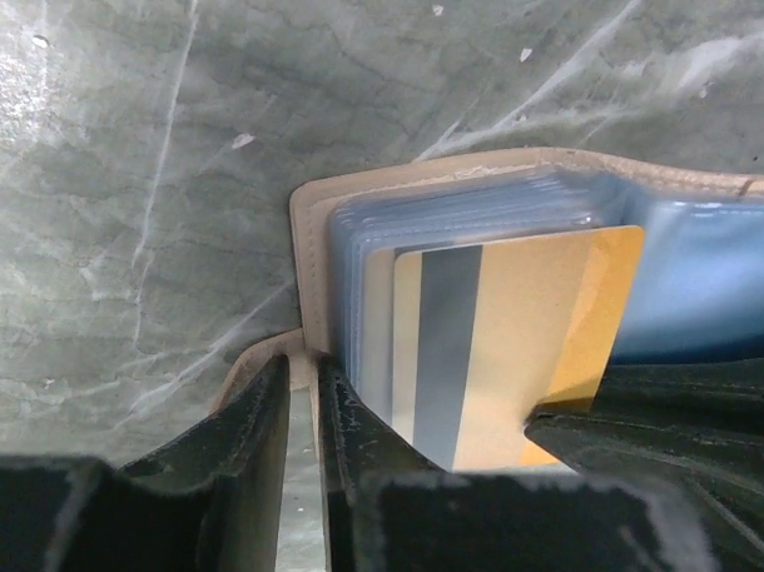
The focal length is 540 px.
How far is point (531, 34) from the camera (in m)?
0.111
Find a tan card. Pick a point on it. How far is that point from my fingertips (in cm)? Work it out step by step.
Where the fingertips would meet: at (304, 367), depth ≈ 14.9 cm
Tan card: at (510, 306), depth ≈ 12.2 cm
Ahead = object depth − fingertip depth = 12.2 − 14.9 = -2.7 cm
Right of the fingertips ≈ 4.8 cm
Down from the fingertips ≈ -1.7 cm
Straight-line distance = √(ahead² + right² + down²) = √((-2.7)² + 4.8² + (-1.7)²) = 5.8 cm
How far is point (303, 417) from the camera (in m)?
0.171
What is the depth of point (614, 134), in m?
0.131
